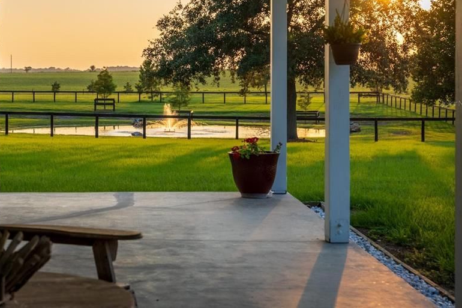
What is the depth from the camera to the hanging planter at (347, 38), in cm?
460.9
